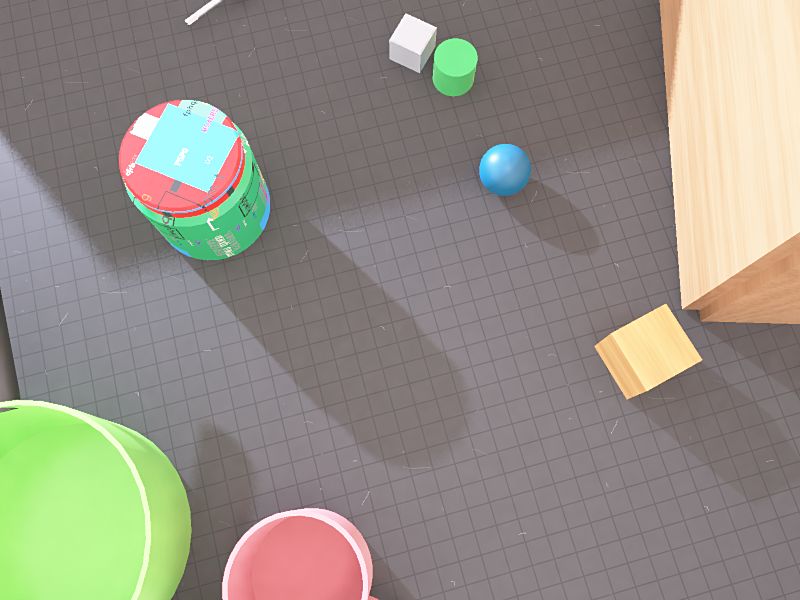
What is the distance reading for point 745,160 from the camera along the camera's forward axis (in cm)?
45.8

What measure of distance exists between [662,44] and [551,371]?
0.30 meters

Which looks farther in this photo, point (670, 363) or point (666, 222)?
point (666, 222)

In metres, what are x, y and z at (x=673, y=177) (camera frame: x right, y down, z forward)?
(0.218, -0.098, 0.582)

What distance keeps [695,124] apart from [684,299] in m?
0.13

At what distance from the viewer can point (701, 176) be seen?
0.53 meters

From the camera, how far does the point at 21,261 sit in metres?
0.57

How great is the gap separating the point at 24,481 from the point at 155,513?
147 millimetres

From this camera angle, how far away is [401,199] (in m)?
0.58

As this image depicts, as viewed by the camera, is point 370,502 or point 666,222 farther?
point 666,222

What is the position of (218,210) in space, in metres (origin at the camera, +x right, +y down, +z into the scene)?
(-0.123, -0.060, 0.492)

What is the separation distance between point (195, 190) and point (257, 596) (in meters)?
0.28

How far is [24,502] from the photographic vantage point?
518 mm

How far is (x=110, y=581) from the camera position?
0.50 meters

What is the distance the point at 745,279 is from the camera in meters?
0.48

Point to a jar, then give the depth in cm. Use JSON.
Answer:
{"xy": [195, 179], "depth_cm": 48.0}

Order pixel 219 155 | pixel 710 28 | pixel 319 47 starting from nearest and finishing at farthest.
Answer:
pixel 219 155
pixel 710 28
pixel 319 47

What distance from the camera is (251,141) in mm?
596

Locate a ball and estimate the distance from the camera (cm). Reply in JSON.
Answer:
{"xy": [505, 169], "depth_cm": 54.8}
